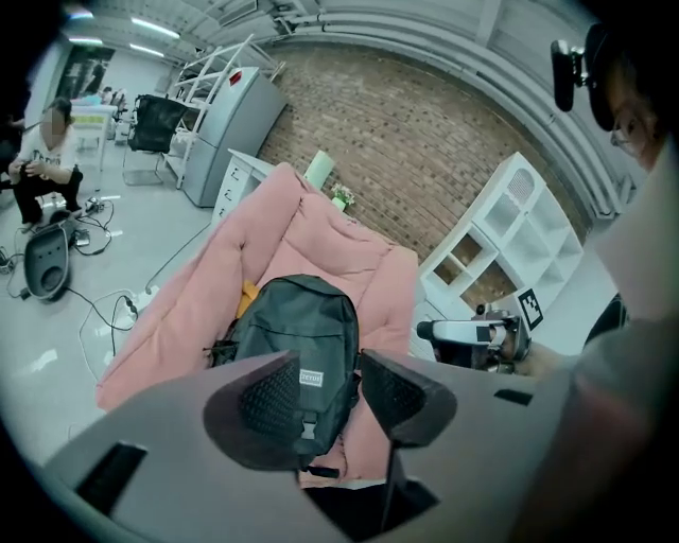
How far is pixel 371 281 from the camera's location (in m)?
0.584

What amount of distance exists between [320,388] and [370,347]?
0.753 ft

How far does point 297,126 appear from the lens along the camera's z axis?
1.324 metres

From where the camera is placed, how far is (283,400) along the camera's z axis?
0.281 ft

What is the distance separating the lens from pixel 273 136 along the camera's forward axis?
56.65 inches

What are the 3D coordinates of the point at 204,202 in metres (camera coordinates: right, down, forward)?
(-1.414, -0.744, 1.325)

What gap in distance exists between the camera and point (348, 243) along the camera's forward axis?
53.3cm

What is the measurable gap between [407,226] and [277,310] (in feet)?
4.118

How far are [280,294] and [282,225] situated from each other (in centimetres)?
22.9

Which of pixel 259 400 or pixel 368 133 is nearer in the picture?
pixel 259 400

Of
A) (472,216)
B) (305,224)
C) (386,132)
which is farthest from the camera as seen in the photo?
(386,132)

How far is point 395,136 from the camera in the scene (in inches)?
42.32

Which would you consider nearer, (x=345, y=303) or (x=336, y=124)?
(x=345, y=303)

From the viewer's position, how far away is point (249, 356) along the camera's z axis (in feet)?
0.825

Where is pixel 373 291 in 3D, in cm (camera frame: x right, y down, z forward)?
(13.1, 6.9, 56.5)

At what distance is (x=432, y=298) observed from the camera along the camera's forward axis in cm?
73.9

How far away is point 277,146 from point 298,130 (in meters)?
0.302
